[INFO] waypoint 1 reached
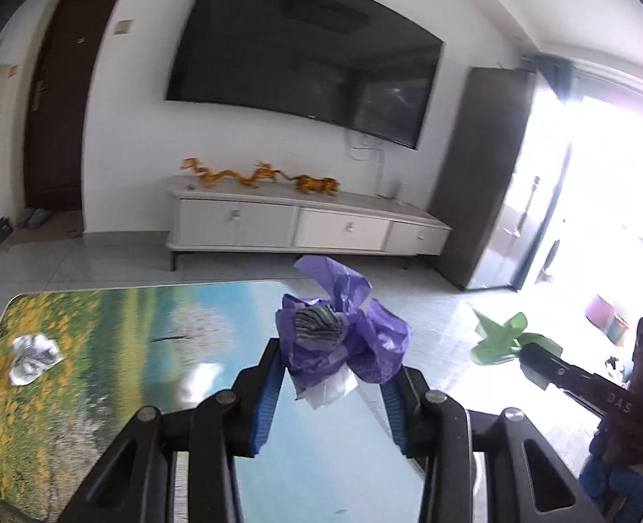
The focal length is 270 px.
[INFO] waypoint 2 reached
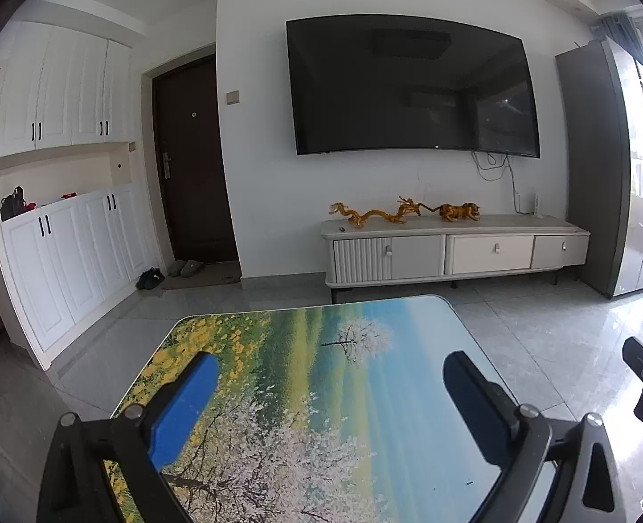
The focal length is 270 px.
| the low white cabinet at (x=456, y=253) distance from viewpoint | 1329mm |
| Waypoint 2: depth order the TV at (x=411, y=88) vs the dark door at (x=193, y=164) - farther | the dark door |
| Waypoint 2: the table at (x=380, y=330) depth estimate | 455mm |
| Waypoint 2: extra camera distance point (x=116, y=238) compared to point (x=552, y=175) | 437mm |
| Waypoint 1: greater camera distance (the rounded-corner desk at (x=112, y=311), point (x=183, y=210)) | point (x=183, y=210) |
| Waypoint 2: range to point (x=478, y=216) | 1388mm |
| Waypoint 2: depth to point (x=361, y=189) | 1510mm |
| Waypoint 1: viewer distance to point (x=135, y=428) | 54mm |
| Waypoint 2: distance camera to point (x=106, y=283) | 1659mm |
